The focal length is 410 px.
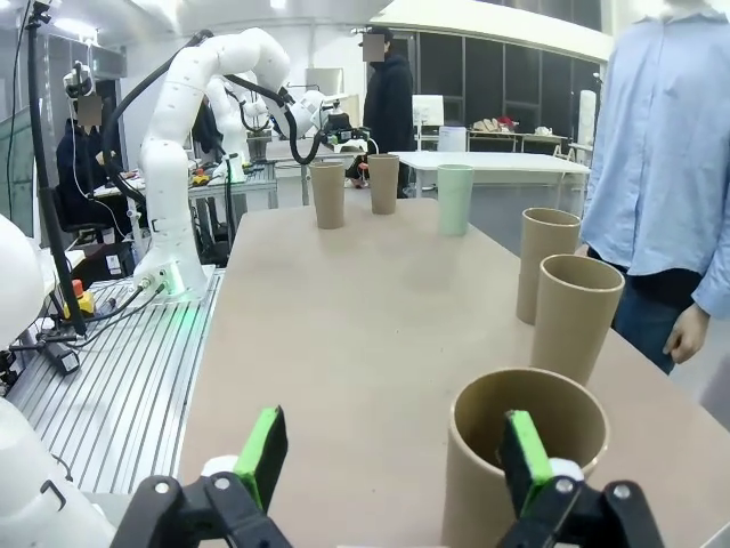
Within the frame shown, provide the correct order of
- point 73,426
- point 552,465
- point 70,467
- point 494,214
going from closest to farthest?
point 552,465, point 70,467, point 73,426, point 494,214

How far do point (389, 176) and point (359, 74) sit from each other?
16.656 ft

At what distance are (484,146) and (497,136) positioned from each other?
0.312 metres

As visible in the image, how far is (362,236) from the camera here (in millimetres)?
943

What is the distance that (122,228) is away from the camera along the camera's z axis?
2.605 metres

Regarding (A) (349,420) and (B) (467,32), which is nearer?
(A) (349,420)

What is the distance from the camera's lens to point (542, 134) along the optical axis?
6.392m

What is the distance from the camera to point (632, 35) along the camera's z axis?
61.1 cm

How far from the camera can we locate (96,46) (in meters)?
4.372

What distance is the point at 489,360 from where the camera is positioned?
0.501 m

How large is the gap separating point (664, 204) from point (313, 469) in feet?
2.373

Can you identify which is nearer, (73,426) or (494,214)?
(73,426)

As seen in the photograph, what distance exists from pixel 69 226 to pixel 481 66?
6092 mm

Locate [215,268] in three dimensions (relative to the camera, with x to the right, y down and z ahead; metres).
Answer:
(-0.443, -0.058, 1.153)

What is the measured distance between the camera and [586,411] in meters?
0.200

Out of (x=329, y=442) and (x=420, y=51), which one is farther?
(x=420, y=51)

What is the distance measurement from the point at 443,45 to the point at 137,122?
15.316ft

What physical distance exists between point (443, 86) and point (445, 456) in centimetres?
647.0

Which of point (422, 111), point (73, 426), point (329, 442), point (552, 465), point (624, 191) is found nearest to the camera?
point (552, 465)

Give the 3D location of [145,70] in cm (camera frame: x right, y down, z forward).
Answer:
(-332.6, -331.8, 494.0)

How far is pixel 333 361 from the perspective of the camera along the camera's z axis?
1.681 feet

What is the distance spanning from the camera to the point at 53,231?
54.2 cm

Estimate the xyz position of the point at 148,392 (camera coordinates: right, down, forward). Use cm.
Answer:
(-39.3, 18.9, 65.5)
